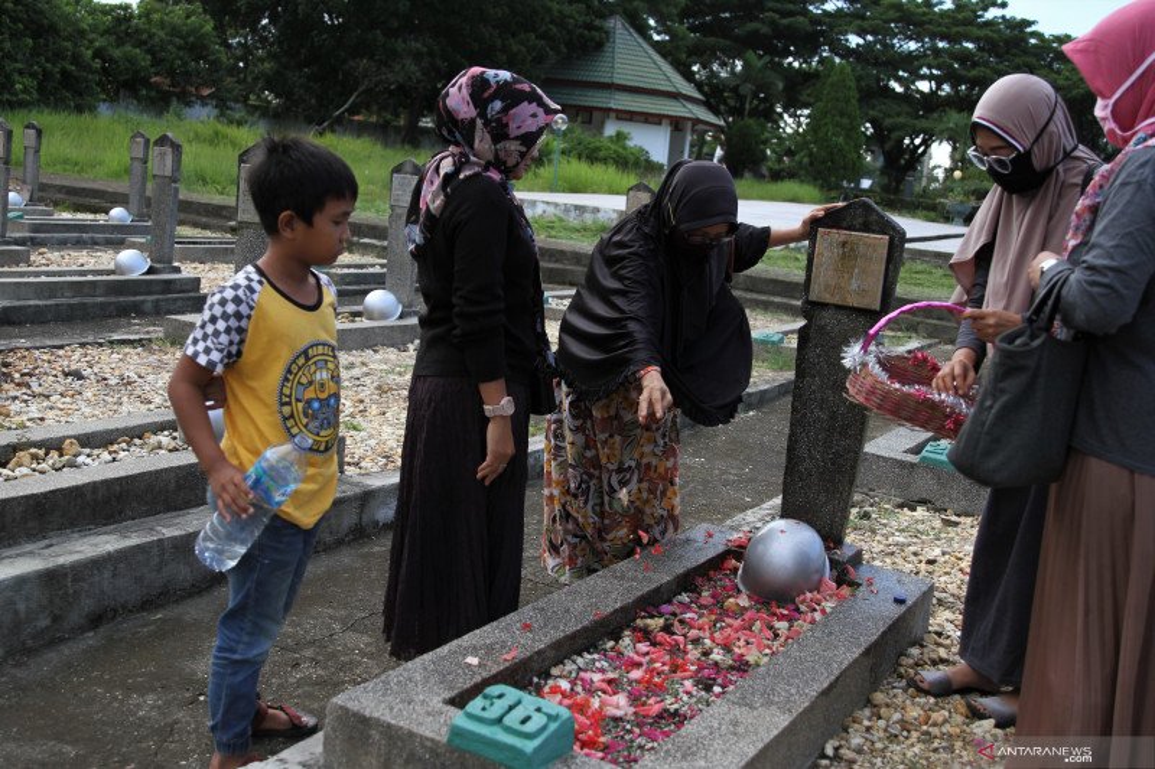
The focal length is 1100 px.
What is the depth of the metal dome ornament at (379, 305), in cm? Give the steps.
Edges: (362, 307), (402, 307)
True span: about 34.1 cm
Span in pixels = 402 - 362 = 40 px
Distance = focal length * true span / span in pixels = 1100 * 34.1 / 40 = 937.8 cm
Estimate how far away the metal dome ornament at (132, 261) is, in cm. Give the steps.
Edges: (113, 262), (151, 262)
True span: about 33.8 cm
Span in pixels = 151 - 113 = 38 px
Distance = focal length * true span / span in pixels = 1100 * 33.8 / 38 = 978.4 cm
